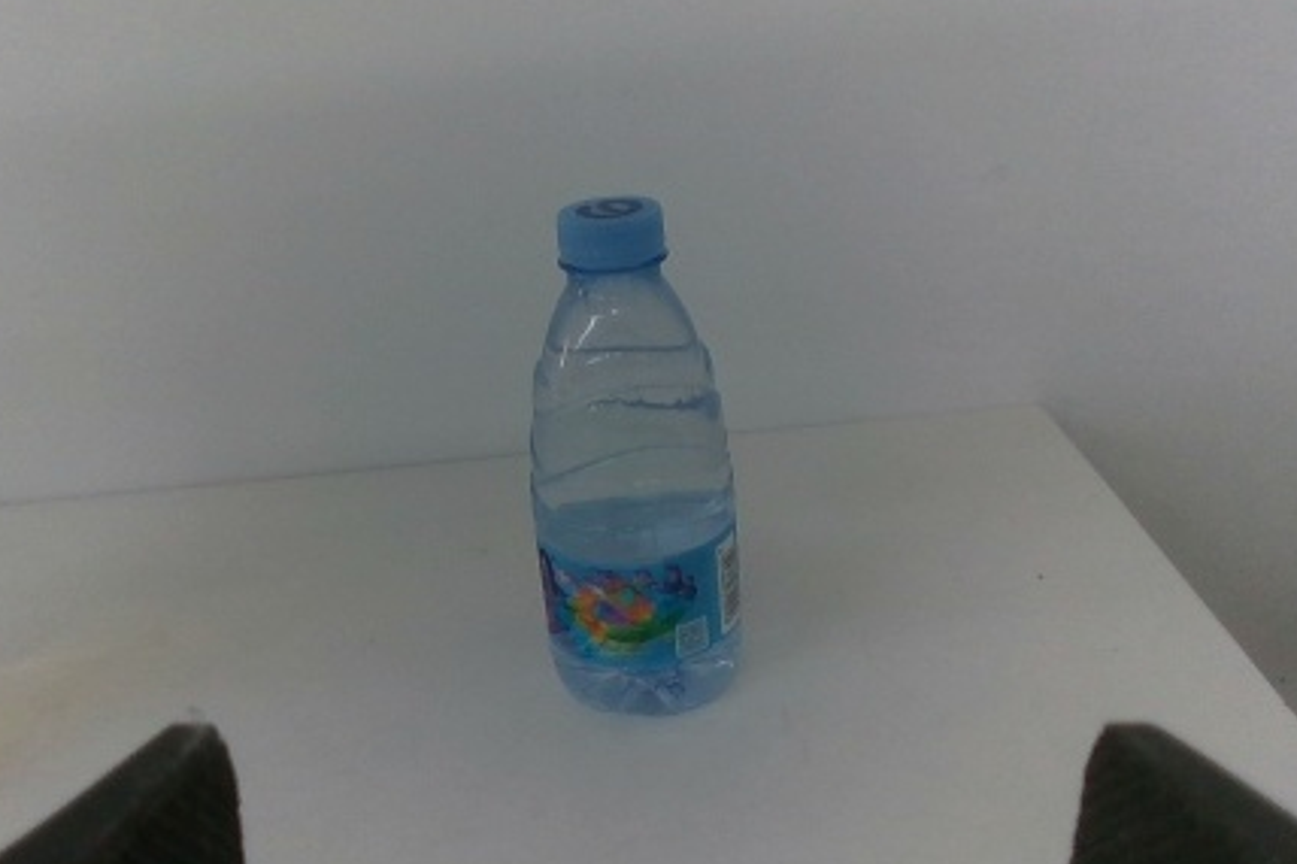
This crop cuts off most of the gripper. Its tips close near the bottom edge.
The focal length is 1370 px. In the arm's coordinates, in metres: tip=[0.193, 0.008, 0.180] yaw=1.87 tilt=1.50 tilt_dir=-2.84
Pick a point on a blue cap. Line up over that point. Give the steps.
Blue cap: at (610, 237)
Spot straight below the gripper: below the image
Gap right in the image ≈ -0.001 m
Gap up in the image ≈ 0.289 m
Image right, in the arm's axes = (cos(yaw), sin(yaw)) = (cos(1.87), sin(1.87)) = (-0.295, 0.956)
Image up, in the arm's axes = (-sin(yaw), cos(yaw)) = (-0.956, -0.295)
Move = gap right * image right + gap up * image up = -0.001 * (-0.295, 0.956) + 0.289 * (-0.956, -0.295) = (-0.276, -0.086) m
Target = tip + move = (0.193, 0.008) + (-0.276, -0.086) = (-0.083, -0.078) m
Distance to move = sqrt((-0.276)^2 + (-0.086)^2) = 0.289 m
Lined up before the move (within 0.02 m)? 0.289 >= 0.02, so no
